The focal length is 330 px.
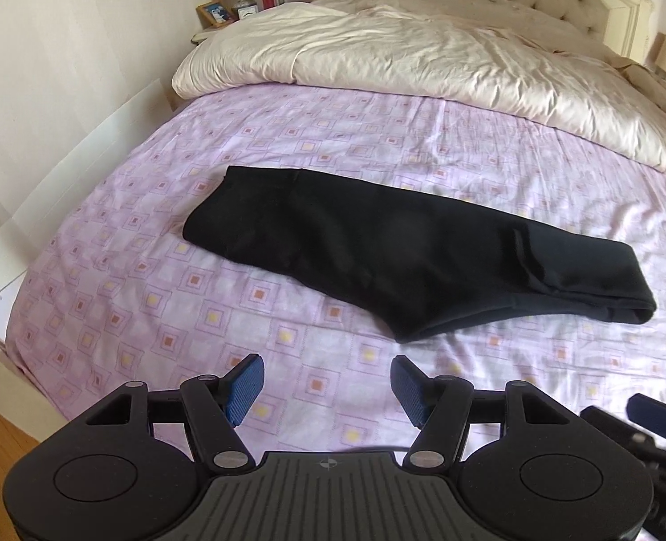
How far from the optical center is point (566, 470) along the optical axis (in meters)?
0.047

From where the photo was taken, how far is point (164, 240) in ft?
1.363

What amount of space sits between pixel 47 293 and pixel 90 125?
105.1cm

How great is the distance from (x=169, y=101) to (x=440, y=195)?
5.218 feet

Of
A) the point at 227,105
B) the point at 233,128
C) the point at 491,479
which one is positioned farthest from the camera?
the point at 227,105

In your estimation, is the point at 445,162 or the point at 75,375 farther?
the point at 445,162

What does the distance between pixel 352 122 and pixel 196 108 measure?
408mm

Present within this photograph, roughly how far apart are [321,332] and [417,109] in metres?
0.498

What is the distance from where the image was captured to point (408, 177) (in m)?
0.453

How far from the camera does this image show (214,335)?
336mm

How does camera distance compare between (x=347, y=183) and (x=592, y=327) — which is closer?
(x=592, y=327)

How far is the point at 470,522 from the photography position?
0.132ft

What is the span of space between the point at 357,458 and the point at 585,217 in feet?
1.784

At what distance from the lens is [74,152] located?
958 mm

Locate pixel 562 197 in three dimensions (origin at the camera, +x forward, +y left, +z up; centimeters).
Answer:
(43.6, -37.4, 12.4)

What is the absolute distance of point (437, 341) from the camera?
315mm

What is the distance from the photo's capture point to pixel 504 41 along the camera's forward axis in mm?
774

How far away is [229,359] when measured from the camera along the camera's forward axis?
32.2cm

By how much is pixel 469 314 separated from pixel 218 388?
0.859ft

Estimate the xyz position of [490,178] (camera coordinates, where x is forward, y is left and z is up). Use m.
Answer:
(0.456, -0.242, 0.144)

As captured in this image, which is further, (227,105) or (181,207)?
(227,105)

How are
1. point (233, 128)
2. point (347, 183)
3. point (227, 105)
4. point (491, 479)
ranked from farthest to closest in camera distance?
point (227, 105)
point (233, 128)
point (347, 183)
point (491, 479)

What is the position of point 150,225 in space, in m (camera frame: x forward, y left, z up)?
(0.440, 0.272, 0.071)
